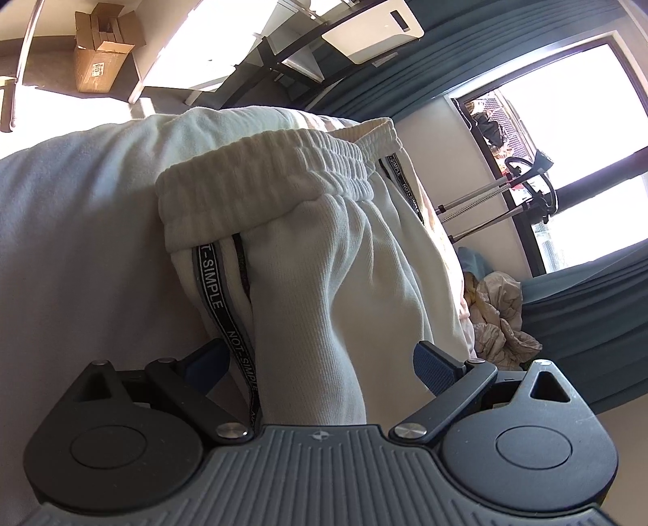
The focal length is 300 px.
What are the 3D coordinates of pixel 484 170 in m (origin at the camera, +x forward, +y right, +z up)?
(1.463, 0.923, 0.562)

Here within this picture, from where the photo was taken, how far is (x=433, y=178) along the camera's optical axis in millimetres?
1612

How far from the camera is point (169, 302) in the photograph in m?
0.13

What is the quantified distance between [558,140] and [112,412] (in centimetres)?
216.1

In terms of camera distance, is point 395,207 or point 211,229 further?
point 395,207

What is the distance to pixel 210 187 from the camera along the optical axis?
0.413ft

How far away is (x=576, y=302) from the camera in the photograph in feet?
4.31

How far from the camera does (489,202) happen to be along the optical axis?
1542 millimetres

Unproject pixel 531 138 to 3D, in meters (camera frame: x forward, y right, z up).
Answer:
(1.433, 1.328, 0.830)

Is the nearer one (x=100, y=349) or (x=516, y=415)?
(x=516, y=415)

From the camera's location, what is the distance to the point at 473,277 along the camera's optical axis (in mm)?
1394

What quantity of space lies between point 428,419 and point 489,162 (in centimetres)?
180.8

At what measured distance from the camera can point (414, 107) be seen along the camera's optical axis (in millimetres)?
1471

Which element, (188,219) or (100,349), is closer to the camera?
(100,349)

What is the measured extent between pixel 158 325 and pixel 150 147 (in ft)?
0.33

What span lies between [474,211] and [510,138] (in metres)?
0.59

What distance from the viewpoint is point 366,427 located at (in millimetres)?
61
